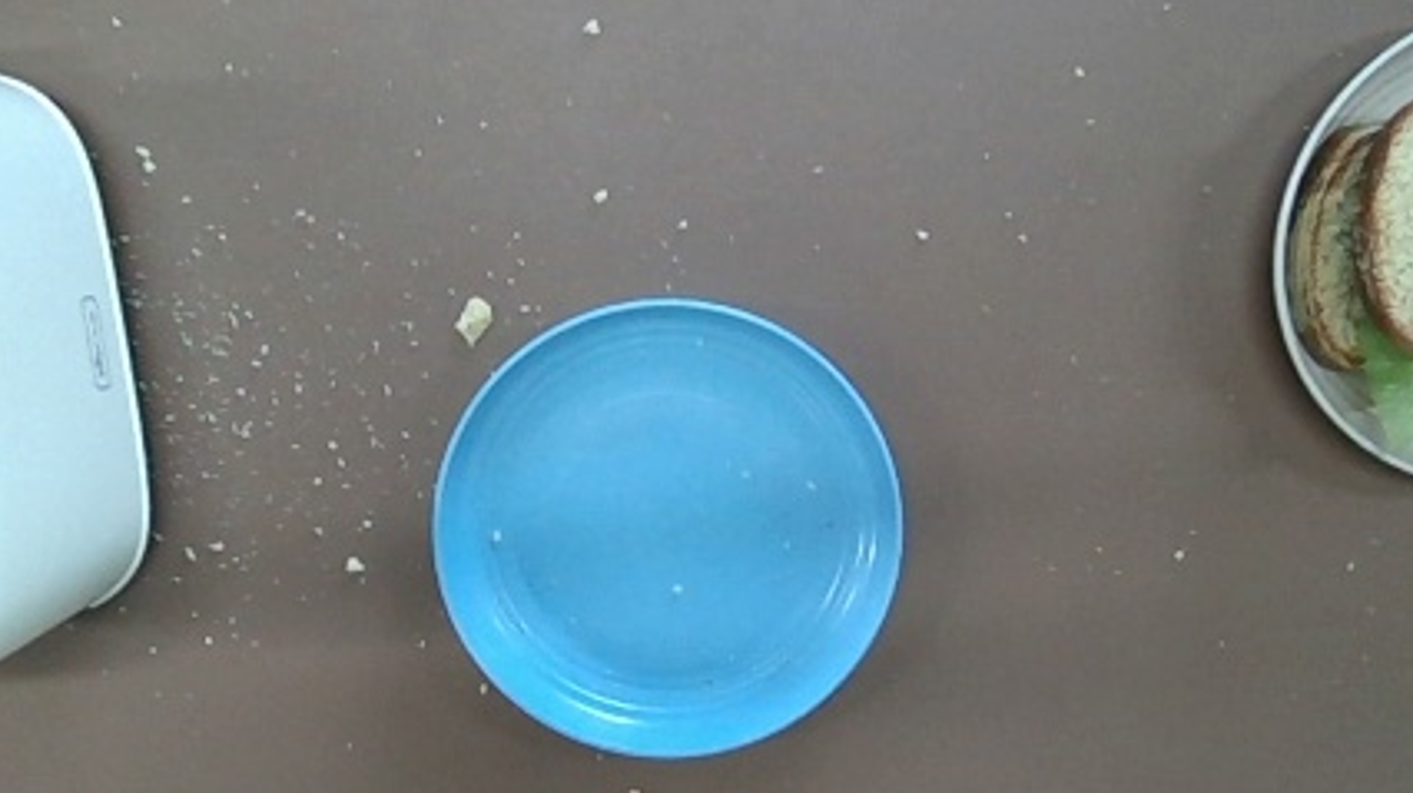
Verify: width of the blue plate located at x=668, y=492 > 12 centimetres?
yes
